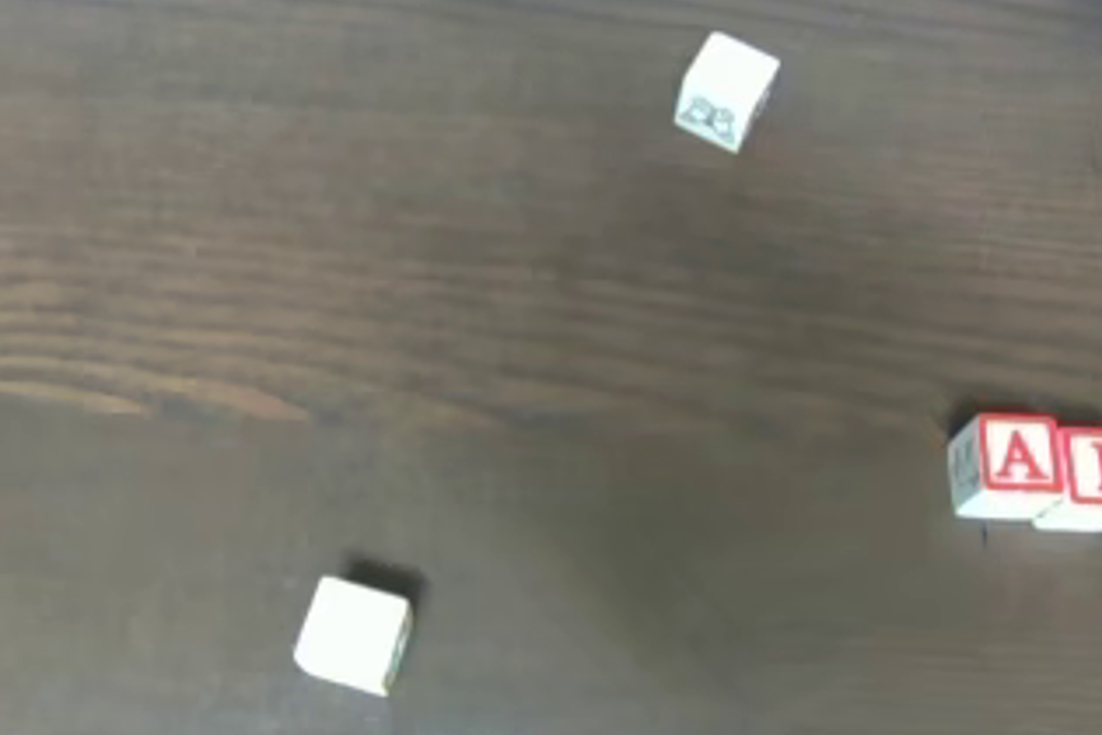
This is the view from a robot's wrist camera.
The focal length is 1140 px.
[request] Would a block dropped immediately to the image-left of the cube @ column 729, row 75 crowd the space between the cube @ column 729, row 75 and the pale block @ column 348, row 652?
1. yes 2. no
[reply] 1. yes
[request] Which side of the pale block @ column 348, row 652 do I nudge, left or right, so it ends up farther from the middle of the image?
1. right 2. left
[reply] 1. right
